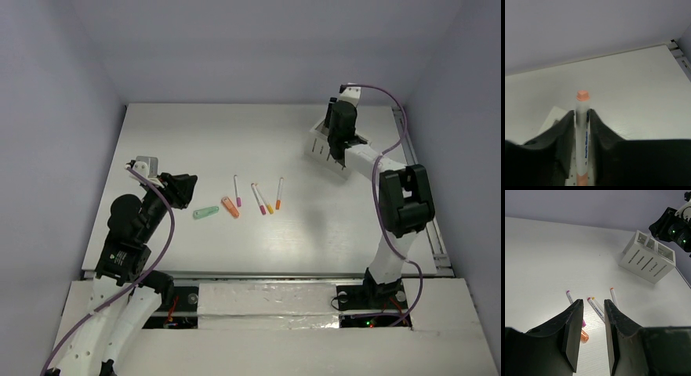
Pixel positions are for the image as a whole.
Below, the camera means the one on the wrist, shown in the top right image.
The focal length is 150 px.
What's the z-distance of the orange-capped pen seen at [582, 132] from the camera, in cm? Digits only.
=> 15.2
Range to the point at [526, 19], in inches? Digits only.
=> 10.8
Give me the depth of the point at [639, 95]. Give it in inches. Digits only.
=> 14.1
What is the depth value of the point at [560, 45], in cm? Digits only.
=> 35.5
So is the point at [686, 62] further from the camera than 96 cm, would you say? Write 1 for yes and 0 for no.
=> 0
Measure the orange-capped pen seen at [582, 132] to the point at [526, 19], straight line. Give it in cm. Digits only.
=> 24.6
